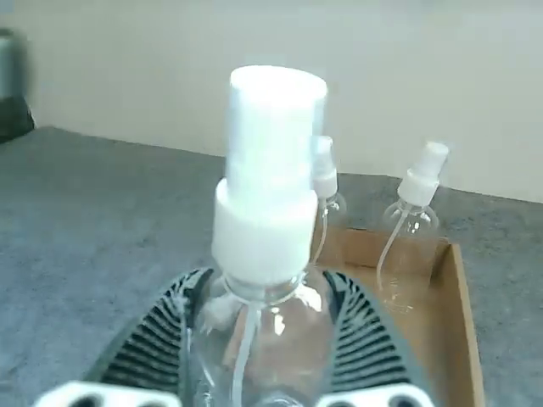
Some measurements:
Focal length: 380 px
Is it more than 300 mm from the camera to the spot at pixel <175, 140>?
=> Yes
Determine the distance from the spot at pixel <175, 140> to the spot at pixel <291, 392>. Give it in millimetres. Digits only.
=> 540
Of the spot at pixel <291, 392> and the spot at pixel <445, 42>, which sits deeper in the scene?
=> spot at pixel <445, 42>
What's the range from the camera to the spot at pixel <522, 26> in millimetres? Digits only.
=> 353
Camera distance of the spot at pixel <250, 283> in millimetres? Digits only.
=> 91
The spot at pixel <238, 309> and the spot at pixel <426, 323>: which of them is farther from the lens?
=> spot at pixel <426, 323>
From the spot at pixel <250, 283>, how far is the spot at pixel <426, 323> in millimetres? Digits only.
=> 257
